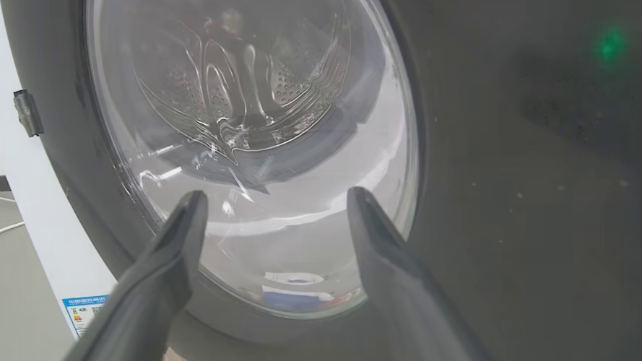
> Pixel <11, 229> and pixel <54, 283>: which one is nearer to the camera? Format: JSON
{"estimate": "pixel <54, 283>"}
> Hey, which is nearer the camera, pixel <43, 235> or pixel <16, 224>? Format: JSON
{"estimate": "pixel <43, 235>"}
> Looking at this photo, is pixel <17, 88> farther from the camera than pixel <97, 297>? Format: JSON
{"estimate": false}
